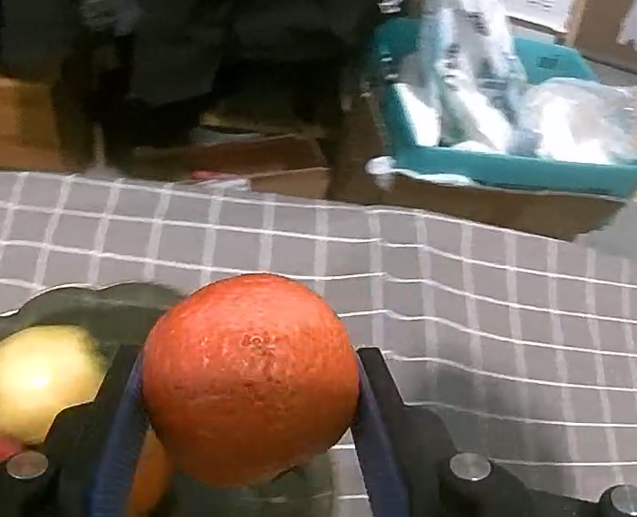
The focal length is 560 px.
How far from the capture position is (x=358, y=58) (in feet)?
2.21

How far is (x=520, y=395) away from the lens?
0.37 meters

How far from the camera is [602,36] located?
5.311 ft

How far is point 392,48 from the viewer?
0.68 meters

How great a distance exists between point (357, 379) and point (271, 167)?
720mm

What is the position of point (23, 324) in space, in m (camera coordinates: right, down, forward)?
(-0.175, 0.043, 0.298)

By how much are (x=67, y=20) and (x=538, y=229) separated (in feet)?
2.07

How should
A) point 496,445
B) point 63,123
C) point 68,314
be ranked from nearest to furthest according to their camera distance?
1. point 68,314
2. point 496,445
3. point 63,123

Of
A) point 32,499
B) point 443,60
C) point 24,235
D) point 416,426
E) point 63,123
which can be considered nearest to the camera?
point 32,499

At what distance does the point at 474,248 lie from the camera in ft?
1.43

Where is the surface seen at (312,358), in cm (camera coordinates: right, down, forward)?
(-0.1, 1.8, 10.0)

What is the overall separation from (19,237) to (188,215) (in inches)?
5.20

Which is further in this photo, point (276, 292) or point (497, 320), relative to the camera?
point (497, 320)

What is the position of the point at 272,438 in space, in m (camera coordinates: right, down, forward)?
(-0.008, 0.033, 0.097)

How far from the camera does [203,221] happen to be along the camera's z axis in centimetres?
40.6

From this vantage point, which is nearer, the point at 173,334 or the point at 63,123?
the point at 173,334

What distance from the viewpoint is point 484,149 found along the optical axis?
2.041 feet

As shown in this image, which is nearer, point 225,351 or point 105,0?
point 225,351

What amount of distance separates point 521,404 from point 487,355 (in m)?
0.04

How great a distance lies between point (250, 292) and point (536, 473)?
315 millimetres

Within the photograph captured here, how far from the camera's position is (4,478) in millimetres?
67

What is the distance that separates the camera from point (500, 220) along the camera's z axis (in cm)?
65.0

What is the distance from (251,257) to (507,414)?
21.4cm
